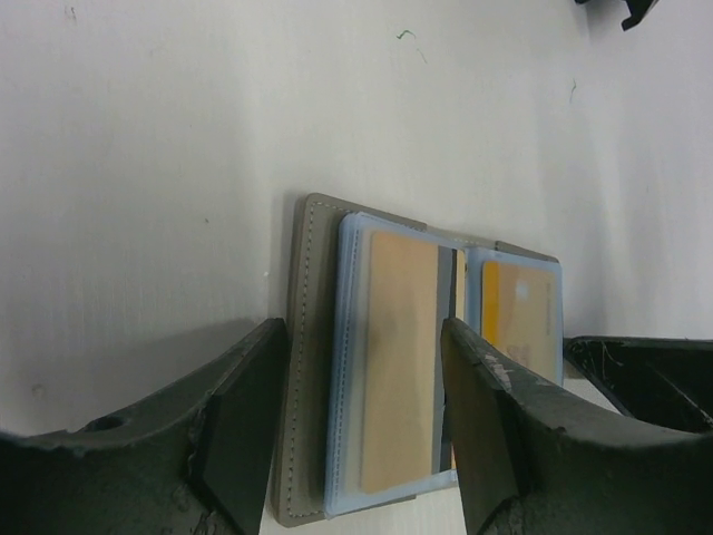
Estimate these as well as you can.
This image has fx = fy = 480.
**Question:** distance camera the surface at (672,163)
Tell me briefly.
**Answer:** Close to 36.4 cm.

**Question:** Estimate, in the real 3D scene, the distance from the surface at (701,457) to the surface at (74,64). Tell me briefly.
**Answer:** 15.0 cm or so.

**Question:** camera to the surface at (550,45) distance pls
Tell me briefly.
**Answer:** Looks like 27.0 cm.

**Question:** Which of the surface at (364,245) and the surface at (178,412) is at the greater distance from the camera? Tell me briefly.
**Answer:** Probably the surface at (364,245).

